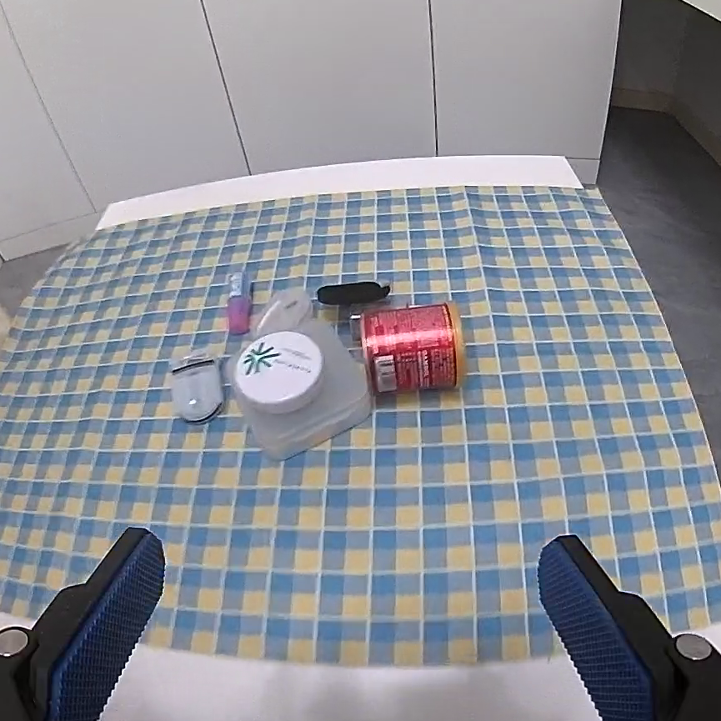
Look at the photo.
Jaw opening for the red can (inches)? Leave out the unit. 2.3
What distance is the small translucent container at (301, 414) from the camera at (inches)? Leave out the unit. 12.5
